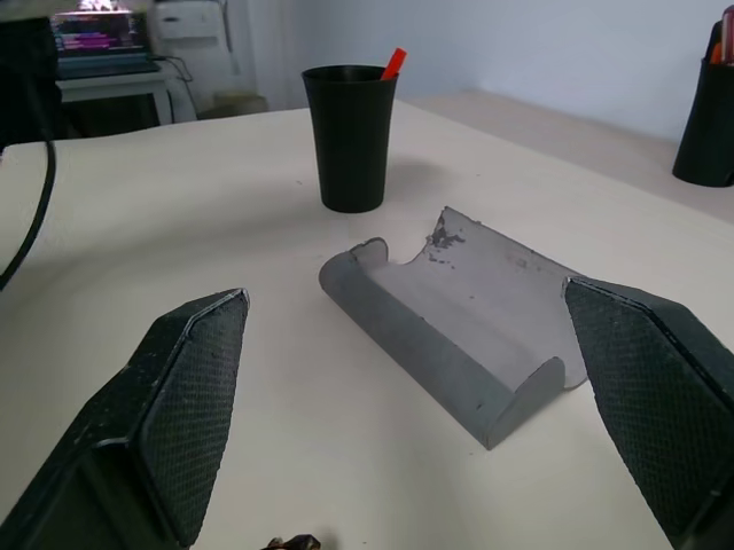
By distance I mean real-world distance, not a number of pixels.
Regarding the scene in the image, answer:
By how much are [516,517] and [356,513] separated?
0.194 ft

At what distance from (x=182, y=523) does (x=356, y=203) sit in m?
0.353

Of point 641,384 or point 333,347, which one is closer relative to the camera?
point 641,384

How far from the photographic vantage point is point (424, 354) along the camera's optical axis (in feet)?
0.744

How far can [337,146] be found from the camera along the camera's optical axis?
37.3 centimetres

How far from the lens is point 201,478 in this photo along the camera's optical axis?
7.2cm

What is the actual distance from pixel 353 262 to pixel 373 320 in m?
0.044

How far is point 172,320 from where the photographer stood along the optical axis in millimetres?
75

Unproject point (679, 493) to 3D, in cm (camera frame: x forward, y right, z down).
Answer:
(6.4, 4.5, 3.1)

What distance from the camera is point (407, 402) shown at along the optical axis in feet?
0.707

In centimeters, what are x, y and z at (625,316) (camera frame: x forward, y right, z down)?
(7.7, 4.5, 0.7)

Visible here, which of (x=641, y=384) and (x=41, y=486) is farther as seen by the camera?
(x=641, y=384)

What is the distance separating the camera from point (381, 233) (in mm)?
368

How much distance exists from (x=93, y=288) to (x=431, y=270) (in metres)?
0.229

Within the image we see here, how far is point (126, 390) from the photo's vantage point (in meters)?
0.061

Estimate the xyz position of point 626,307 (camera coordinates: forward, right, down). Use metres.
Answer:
(0.077, 0.046, 0.006)

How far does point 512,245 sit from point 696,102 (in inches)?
12.46

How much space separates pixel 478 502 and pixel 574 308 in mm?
109

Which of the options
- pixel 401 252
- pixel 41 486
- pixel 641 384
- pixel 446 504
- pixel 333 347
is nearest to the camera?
pixel 41 486

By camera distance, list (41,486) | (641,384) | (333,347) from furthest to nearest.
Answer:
(333,347)
(641,384)
(41,486)

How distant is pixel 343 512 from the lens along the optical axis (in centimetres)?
16.9

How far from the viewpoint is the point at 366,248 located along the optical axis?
311 mm

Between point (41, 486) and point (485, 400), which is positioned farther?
point (485, 400)
